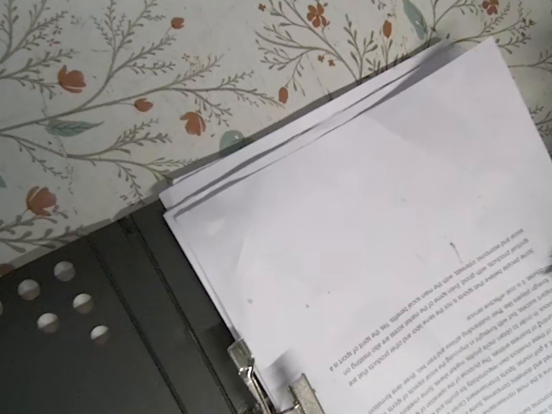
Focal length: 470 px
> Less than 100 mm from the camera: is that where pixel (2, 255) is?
no
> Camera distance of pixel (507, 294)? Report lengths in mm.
about 289 mm
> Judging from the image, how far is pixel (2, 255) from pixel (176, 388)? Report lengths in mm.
about 90 mm
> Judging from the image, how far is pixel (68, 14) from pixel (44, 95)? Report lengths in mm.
about 38 mm
